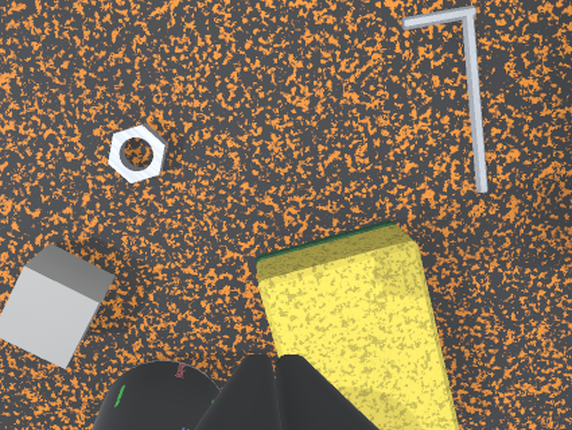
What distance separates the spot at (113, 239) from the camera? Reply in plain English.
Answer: From the lens, the spot at (113, 239) is about 23.0 centimetres away.
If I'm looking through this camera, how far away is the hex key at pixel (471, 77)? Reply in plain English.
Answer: From the viewpoint of this photo, the hex key at pixel (471, 77) is 22.3 centimetres away.
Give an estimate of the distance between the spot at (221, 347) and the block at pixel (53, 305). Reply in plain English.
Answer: The distance from the spot at (221, 347) to the block at pixel (53, 305) is 7.2 centimetres.
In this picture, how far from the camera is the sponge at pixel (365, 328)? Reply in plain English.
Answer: The z-distance from the camera to the sponge at pixel (365, 328) is 21.2 centimetres.
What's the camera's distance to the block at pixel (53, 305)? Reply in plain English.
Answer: The picture puts the block at pixel (53, 305) at a depth of 20.4 centimetres.
